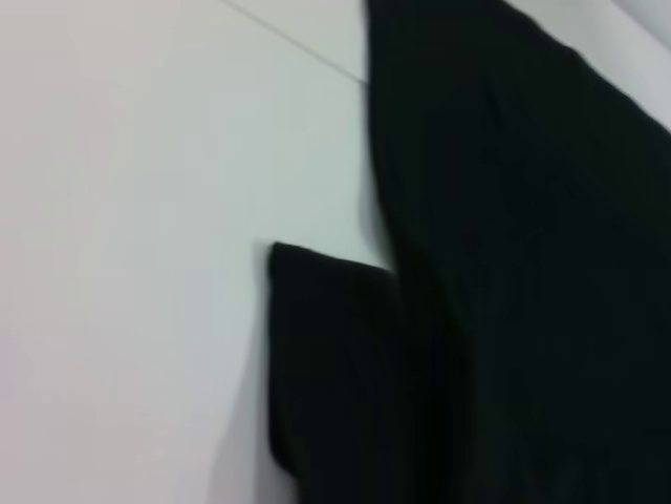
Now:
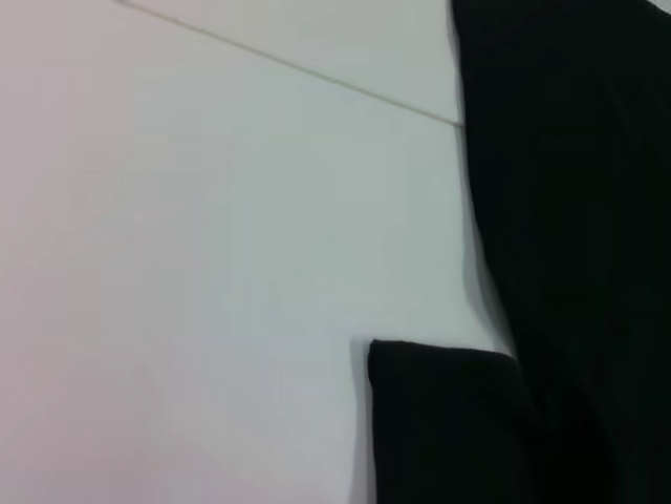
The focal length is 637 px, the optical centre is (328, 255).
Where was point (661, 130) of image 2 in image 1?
[530, 125]
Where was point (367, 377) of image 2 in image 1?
[267, 274]
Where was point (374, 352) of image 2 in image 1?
[276, 252]
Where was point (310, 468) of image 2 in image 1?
[211, 339]
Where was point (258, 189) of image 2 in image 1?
[178, 96]
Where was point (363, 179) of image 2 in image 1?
[276, 109]
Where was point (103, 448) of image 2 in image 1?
[15, 289]
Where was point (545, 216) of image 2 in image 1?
[430, 173]
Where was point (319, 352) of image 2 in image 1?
[226, 245]
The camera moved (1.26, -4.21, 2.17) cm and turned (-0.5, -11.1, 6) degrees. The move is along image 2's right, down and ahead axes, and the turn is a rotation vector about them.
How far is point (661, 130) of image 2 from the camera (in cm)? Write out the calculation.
In image 1: (530, 125)
Lens distortion: small
Without the rotation = (530, 125) rotated by (0.5, 11.1, -6) degrees = (660, 79)
Disparity in y = 79 - 130 = -51 px
Pixels from centre = 79 - 255 = -176 px
Depth = (focal length × move down - pixels from centre × move ahead) / disparity = (637 × (-4.21) - (-176) × 2.17) / (-51) = (-2681.77 - (-381.92)) / (-51) = -2299.85 / (-51) = 45.1 cm
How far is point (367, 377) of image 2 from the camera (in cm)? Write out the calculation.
In image 1: (267, 274)
Lens distortion: small
Without the rotation = (267, 274) rotated by (0.5, 11.1, -6) degrees = (393, 268)
Disparity in y = 268 - 377 = -109 px
Pixels from centre = 268 - 255 = 13 px
Depth = (focal length × move down - pixels from centre × move ahead) / disparity = (637 × (-4.21) - 13 × 2.17) / (-109) = (-2681.77 - 28.21) / (-109) = -2709.98 / (-109) = 24.9 cm
